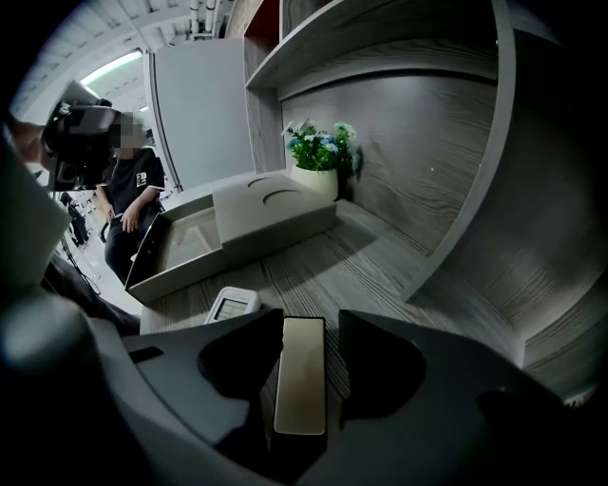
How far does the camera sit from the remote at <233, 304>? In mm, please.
134 millimetres
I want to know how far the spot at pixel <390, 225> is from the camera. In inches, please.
11 inches
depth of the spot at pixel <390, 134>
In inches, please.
8 inches
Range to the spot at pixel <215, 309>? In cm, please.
13 centimetres
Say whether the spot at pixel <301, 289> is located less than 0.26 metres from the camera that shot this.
yes
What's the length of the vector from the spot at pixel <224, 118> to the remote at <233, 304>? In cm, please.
97 centimetres
